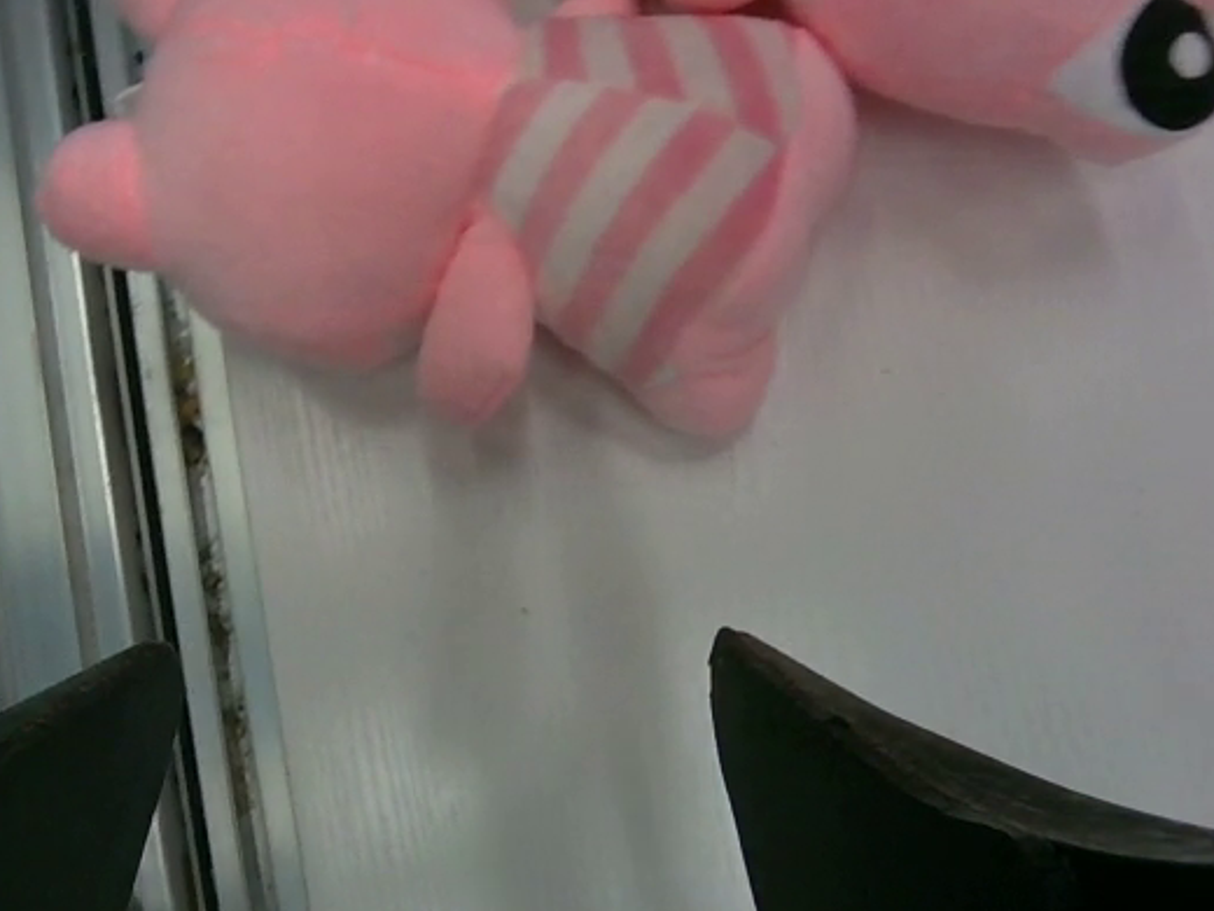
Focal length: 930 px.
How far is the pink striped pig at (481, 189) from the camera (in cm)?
21.6
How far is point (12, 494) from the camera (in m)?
0.290
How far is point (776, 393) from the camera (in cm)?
26.1
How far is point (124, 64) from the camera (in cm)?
29.5
